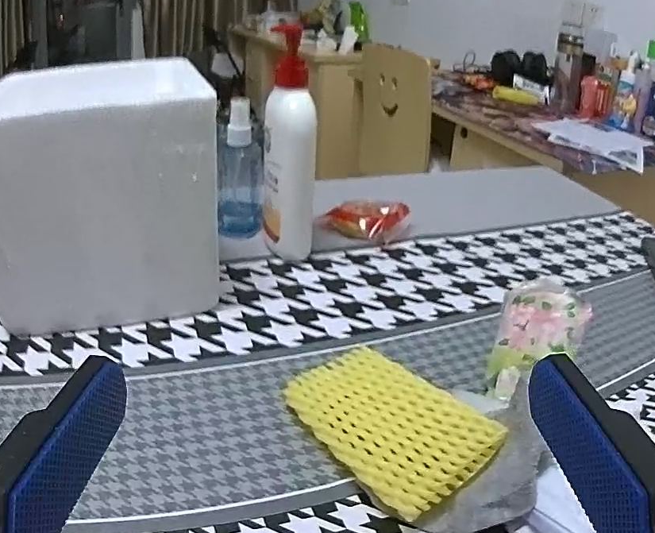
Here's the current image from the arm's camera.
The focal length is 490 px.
depth from camera for the spot at <220, 496>
(in inches) Answer in a sentence.
Relative to the camera, the spot at <220, 496> sits at a depth of 8.8 inches.

Please report the distance between the lens and the spot at <334, 249>. (in inches) Answer in a sentence.
The spot at <334, 249> lies at roughly 17.6 inches from the camera.

What's the depth of the spot at <599, 179> in this frame? (in inches) Answer in a sentence.
Along the camera's viewing axis, the spot at <599, 179> is 30.9 inches out.

When you look at this photo, can you tell me which of the two, the spot at <625, 233> or the spot at <294, 43>, is positioned farther away from the camera that took it? Answer in a sentence.
For the spot at <625, 233> versus the spot at <294, 43>, the deeper object is the spot at <625, 233>.

Which has more distance from the camera: the spot at <64, 448> or the spot at <575, 515>? Answer in a sentence.
Between the spot at <575, 515> and the spot at <64, 448>, the one lying at greater depth is the spot at <575, 515>.

The spot at <599, 179> is how far from the spot at <64, 448>? (in inches) Answer in a sentence.
From the spot at <64, 448> to the spot at <599, 179> it is 35.9 inches.

If I drew a straight line from the spot at <625, 233> to the spot at <575, 515>, how long would it be? (in inches) Answer in a sentence.
The spot at <625, 233> and the spot at <575, 515> are 17.2 inches apart.

